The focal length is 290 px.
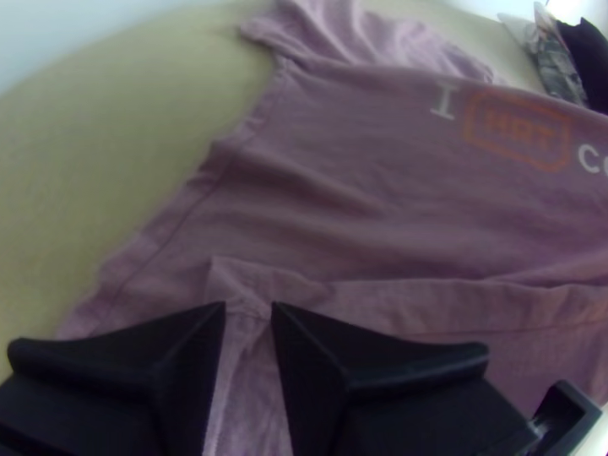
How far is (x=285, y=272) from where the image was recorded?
0.14 meters

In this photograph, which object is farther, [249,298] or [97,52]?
[97,52]

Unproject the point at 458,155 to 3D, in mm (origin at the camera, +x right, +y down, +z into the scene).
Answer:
(112, -50, 181)

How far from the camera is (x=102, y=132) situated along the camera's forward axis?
0.17m

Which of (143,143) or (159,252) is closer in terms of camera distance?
(159,252)

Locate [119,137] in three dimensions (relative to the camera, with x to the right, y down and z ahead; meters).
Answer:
(-0.129, -0.067, 0.170)

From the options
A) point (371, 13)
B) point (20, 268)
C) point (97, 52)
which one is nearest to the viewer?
point (20, 268)

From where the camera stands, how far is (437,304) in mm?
141

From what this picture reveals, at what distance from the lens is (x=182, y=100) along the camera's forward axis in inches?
7.36

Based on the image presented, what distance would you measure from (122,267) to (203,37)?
0.22m

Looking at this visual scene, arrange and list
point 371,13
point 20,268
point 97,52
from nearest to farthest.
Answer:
point 20,268
point 97,52
point 371,13

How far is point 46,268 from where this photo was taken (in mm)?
130

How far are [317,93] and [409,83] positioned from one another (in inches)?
3.13

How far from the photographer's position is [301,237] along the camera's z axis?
145mm

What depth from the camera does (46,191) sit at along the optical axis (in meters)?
0.15

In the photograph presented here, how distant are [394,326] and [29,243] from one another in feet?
0.77

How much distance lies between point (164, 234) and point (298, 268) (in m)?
0.08

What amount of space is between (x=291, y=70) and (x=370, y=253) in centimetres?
15.7

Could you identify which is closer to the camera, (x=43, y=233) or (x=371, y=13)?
(x=43, y=233)

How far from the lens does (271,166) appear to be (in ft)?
0.54

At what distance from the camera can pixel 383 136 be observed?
0.18 metres

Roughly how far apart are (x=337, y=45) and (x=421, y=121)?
0.11m

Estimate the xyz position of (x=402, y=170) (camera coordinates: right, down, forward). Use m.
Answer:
(0.063, -0.036, 0.175)
